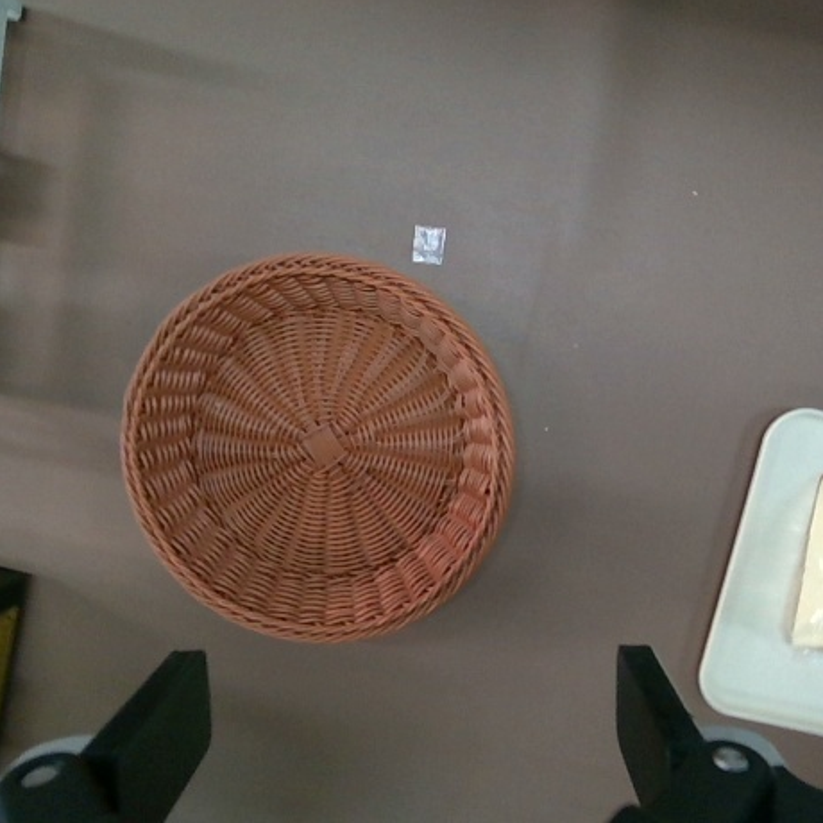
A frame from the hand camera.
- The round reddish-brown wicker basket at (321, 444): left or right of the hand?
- left
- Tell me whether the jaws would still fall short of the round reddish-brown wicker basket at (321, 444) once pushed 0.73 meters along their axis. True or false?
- false
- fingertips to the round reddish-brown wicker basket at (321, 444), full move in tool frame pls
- left 0.097 meters / down 0.046 meters / forward 0.394 meters
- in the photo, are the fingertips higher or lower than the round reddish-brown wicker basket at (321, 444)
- lower
